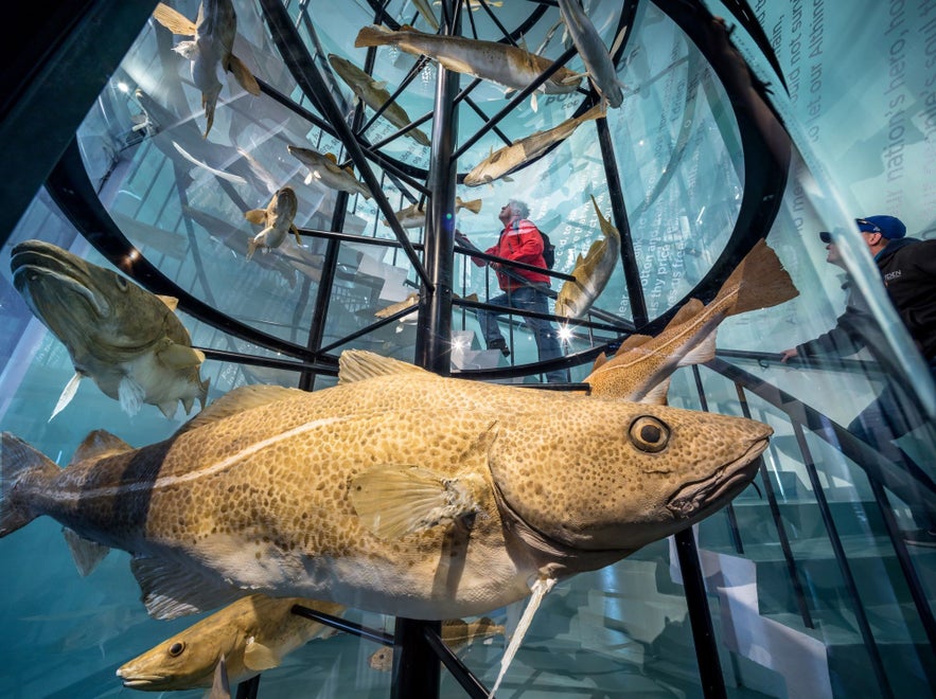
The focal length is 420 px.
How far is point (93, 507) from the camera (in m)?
0.91
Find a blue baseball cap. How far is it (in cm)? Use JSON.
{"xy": [875, 227], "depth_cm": 119.8}
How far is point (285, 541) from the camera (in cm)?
74.9
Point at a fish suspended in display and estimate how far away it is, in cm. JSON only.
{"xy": [473, 58], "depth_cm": 159.8}
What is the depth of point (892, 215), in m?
1.20
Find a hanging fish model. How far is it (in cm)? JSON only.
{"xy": [229, 641], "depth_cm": 113.5}
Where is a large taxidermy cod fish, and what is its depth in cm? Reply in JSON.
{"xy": [109, 329], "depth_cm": 95.0}
